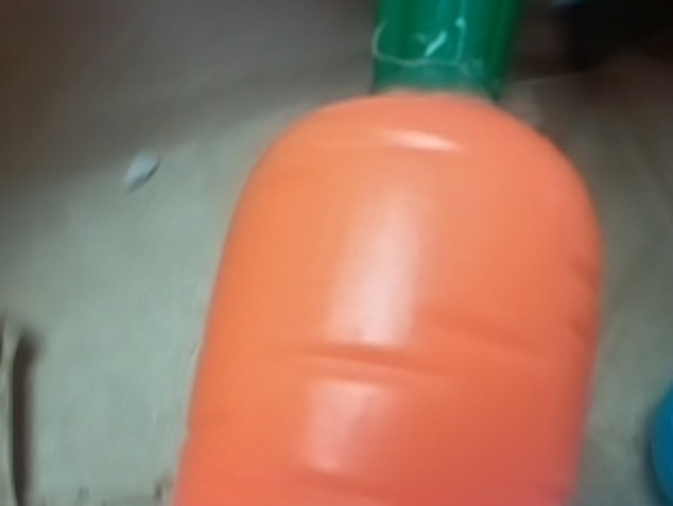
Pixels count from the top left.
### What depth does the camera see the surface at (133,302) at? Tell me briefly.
Roughly 16.0 cm.

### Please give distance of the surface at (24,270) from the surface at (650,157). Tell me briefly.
Roughly 14.4 cm.

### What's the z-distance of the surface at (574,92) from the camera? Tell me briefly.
17.4 cm from the camera.

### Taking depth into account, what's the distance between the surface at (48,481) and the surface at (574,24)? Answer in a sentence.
That's roughly 15.4 cm.

